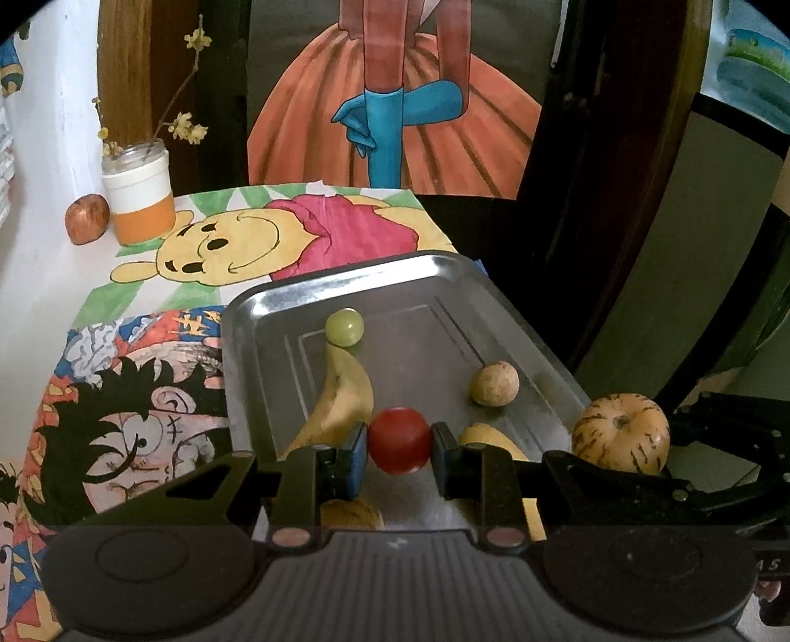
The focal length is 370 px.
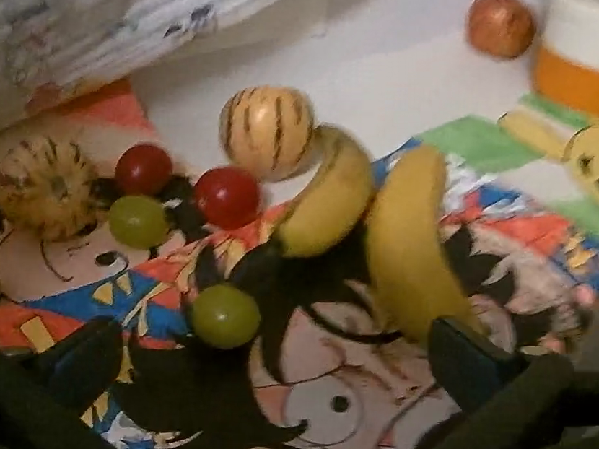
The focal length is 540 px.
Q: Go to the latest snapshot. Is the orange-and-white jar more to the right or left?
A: Right
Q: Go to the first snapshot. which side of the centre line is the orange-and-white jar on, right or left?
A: Left
